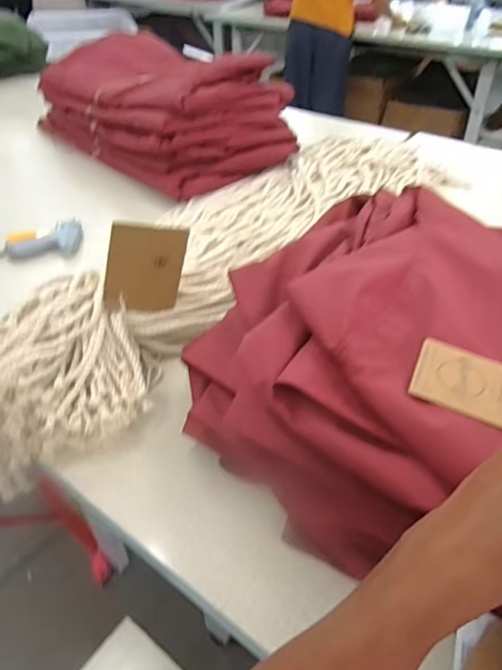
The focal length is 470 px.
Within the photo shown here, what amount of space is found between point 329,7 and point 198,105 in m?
1.749

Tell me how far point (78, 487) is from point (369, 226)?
392mm

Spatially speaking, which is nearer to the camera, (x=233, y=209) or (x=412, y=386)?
(x=412, y=386)

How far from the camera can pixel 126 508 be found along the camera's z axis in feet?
1.474

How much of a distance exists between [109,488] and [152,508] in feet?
0.159

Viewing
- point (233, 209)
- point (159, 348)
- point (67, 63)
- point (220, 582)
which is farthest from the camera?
point (67, 63)

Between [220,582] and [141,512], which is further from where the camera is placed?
[141,512]

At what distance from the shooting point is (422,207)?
1.629ft

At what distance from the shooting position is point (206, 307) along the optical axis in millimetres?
603

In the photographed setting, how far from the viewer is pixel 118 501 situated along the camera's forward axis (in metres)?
0.455

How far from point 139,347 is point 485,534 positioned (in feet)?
1.426

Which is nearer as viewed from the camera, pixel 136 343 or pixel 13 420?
pixel 13 420

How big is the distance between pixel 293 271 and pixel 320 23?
2.253 metres

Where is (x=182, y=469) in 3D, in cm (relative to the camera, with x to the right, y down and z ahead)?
(-7.0, 13.8, 48.7)

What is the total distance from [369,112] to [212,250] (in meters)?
2.095

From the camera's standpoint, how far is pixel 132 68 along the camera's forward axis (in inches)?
40.70

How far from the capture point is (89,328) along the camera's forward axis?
0.508m

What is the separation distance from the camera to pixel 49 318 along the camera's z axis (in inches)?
19.21

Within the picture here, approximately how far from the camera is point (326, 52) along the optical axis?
2291 millimetres

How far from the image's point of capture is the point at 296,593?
1.306 ft

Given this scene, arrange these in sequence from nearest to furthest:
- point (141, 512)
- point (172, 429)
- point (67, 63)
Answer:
1. point (141, 512)
2. point (172, 429)
3. point (67, 63)

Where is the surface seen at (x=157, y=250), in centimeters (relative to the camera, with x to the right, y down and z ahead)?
(-10.5, -9.5, 53.3)

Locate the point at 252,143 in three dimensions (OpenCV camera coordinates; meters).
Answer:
(0.003, -0.395, 0.975)
